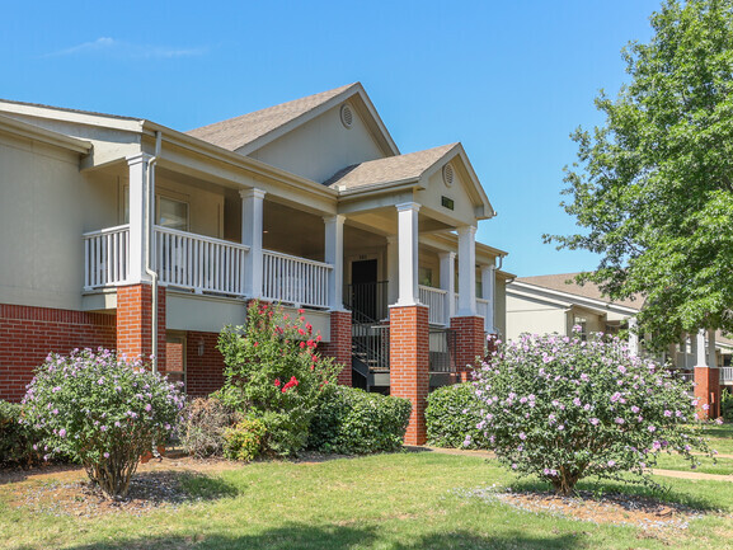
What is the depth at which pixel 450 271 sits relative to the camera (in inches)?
800

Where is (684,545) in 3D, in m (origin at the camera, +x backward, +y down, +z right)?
(-6.81, 2.53, 2.97)

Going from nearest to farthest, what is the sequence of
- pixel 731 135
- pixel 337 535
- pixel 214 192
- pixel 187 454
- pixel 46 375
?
1. pixel 337 535
2. pixel 46 375
3. pixel 187 454
4. pixel 214 192
5. pixel 731 135

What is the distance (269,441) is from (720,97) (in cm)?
1462

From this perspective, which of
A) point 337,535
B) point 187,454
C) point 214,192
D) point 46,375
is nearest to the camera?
point 337,535

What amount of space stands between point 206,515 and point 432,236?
1294cm

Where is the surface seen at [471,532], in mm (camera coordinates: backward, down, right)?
(-7067, 2514, 1028)

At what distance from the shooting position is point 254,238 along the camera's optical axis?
13.6 meters

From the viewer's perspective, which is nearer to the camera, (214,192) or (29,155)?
(29,155)

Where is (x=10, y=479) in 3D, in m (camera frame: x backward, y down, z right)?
(-8.79, 2.49, -4.33)

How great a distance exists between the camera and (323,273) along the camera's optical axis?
15431 mm

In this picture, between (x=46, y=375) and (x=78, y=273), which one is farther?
(x=78, y=273)

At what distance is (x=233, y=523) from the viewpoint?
24.0 feet

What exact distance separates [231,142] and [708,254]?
12.0 meters

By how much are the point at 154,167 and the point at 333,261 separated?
5.01 m

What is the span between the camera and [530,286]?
32.7 meters

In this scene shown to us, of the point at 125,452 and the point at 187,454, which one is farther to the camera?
the point at 187,454

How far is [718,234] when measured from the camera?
653 inches

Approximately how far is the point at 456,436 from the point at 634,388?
6866 millimetres

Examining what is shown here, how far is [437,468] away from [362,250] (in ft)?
32.4

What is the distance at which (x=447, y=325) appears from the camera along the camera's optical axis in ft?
64.1

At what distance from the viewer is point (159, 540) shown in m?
6.63

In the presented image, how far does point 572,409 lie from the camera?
7834mm
